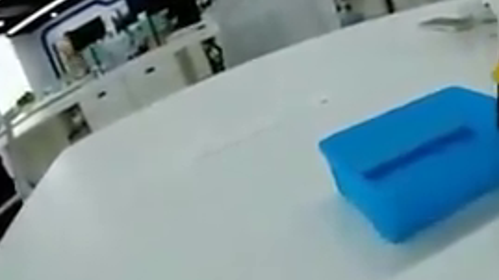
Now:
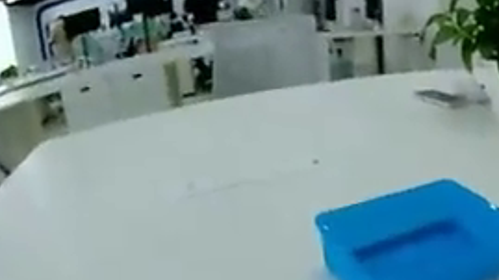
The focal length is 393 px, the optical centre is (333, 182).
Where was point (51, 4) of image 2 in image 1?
[52, 25]
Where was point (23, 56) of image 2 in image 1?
[36, 80]
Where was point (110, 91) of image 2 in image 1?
[126, 90]
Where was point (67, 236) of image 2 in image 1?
[92, 221]
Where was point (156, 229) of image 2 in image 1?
[174, 193]
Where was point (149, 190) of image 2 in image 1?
[166, 161]
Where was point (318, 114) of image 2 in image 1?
[325, 60]
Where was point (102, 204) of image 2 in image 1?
[124, 185]
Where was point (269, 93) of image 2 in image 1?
[277, 53]
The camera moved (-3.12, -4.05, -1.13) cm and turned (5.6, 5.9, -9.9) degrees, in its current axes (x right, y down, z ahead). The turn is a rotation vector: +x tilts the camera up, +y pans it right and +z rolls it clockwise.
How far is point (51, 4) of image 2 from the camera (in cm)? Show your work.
Match in image 1: (52, 25)
Lens distortion: too large to triangulate
Depth by eye: about 409.3 cm
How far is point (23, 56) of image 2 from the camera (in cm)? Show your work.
Match in image 1: (36, 80)
Lens distortion: too large to triangulate
Depth by eye: about 398.5 cm
